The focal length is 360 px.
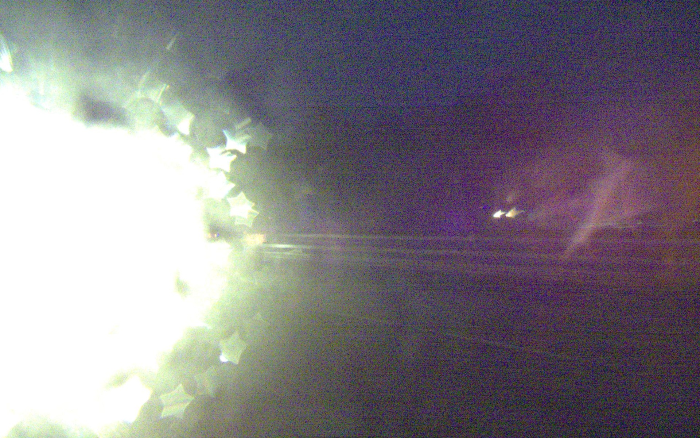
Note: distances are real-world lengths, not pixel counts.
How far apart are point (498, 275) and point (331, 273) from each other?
242 inches

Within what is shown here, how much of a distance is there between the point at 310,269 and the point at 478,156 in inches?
1427

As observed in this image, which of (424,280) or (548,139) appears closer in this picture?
(424,280)

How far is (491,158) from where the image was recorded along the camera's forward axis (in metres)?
35.4

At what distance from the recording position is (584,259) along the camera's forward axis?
8665 mm

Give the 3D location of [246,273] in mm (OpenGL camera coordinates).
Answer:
(-3888, -2169, -14450)

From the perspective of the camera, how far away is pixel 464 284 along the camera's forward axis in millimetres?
10478

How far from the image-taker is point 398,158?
163ft

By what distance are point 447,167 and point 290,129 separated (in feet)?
137

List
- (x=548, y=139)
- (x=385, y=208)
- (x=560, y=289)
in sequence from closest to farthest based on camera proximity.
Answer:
(x=560, y=289) < (x=548, y=139) < (x=385, y=208)

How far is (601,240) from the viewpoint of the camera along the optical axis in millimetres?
9782

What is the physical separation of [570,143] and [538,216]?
8.01 meters

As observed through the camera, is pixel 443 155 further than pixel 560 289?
Yes

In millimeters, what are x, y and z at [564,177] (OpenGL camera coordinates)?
(19532, 3474, -32368)

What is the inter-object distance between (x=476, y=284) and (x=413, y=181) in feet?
101

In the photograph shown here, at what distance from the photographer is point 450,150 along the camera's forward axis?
4458cm

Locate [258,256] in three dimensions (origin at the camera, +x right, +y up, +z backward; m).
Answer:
(-3.94, -1.73, -16.71)

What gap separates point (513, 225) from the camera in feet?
119

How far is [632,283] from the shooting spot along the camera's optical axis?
7.84 metres

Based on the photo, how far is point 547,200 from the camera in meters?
33.9

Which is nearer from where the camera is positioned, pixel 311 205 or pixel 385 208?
pixel 311 205

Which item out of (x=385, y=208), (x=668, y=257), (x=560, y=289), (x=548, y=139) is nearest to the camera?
(x=668, y=257)

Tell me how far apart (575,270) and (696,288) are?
2054 millimetres
